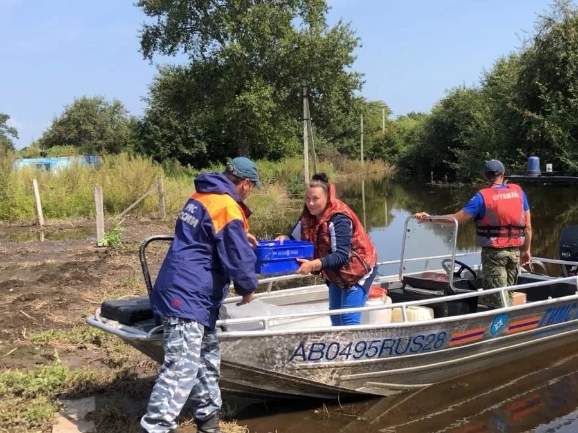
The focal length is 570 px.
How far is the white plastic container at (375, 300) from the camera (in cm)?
511.3
